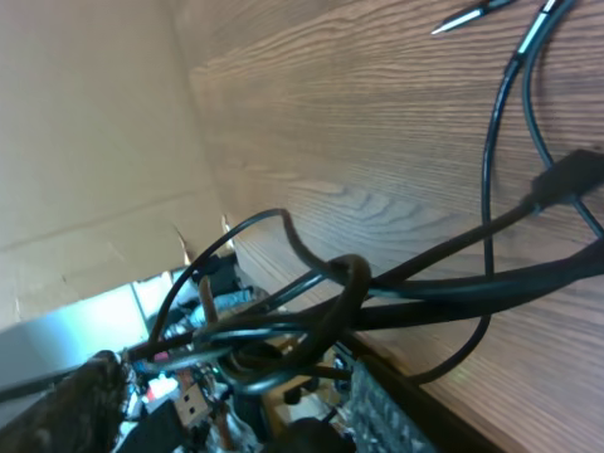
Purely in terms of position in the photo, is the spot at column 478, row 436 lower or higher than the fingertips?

lower

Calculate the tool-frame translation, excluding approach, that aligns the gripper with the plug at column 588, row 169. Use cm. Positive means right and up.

[+16.8, +1.3]

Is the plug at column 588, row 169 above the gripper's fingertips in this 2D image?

yes

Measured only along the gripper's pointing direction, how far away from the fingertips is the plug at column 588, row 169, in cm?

12.2

